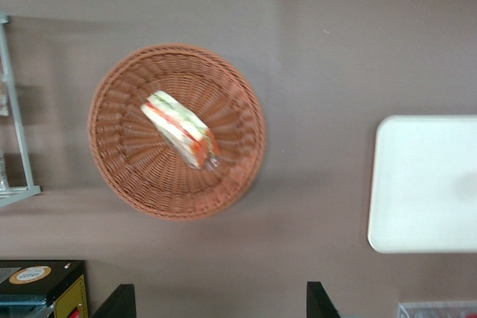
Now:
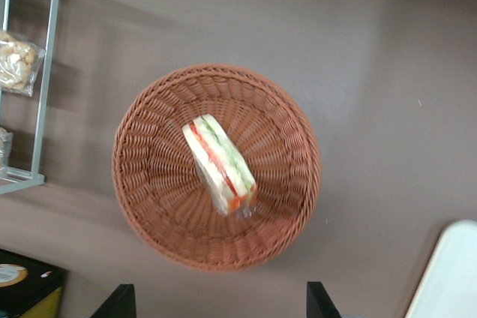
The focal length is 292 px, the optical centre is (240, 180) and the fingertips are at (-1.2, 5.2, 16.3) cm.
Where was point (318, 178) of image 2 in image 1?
[261, 114]
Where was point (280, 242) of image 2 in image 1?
[247, 175]
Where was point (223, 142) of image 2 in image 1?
[176, 107]
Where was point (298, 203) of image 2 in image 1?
[252, 140]
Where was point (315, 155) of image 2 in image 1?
[252, 96]
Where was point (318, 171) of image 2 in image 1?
[259, 109]
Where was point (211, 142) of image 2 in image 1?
[166, 109]
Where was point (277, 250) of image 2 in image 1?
[246, 182]
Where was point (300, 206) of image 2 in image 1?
[254, 142]
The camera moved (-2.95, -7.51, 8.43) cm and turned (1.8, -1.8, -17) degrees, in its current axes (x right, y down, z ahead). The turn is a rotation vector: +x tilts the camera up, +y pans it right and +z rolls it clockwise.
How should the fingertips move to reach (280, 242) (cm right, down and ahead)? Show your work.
In image 1: (247, 175)
Lens distortion: small
With the camera's turn undone = (247, 175) rotated by (-1.8, 1.8, 17) degrees = (256, 188)
Disparity in y = 188 - 242 = -54 px
Pixels from centre = 188 - 180 = 8 px
Depth = (focal length * move down - pixels from centre * move ahead) / disparity = (292 * (-7.51) - 8 * 8.43) / (-54) = (-2192.92 - 67.44) / (-54) = -2260.36 / (-54) = 41.9 cm
Right of the camera = (x - centre x) * depth / focal length = (280 - 240) * 41.9 / 292 = 5.7 cm
Down from the camera = (y - centre y) * depth / focal length = (242 - 180) * 41.9 / 292 = 8.9 cm
From the fingertips = (right, down, depth) - fingertips = (5.7, 8.9, 41.9) - (-1.2, 5.2, 16.3) = (6.9, 3.7, 25.6) cm
Between the fingers? no
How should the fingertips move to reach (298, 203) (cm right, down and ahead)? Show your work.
In image 1: (252, 140)
Lens distortion: small
With the camera's turn undone = (252, 140) rotated by (-1.8, 1.8, 17) degrees = (271, 156)
Disparity in y = 156 - 203 = -47 px
Pixels from centre = 156 - 180 = -24 px
Depth = (focal length * move down - pixels from centre * move ahead) / disparity = (292 * (-7.51) - (-24) * 8.43) / (-47) = (-2192.92 - (-202.32)) / (-47) = -1990.6 / (-47) = 42.4 cm
Right of the camera = (x - centre x) * depth / focal length = (298 - 240) * 42.4 / 292 = 8.4 cm
Down from the camera = (y - centre y) * depth / focal length = (203 - 180) * 42.4 / 292 = 3.3 cm
From the fingertips = (right, down, depth) - fingertips = (8.4, 3.3, 42.4) - (-1.2, 5.2, 16.3) = (9.6, -1.9, 26.1) cm
Between the fingers? no
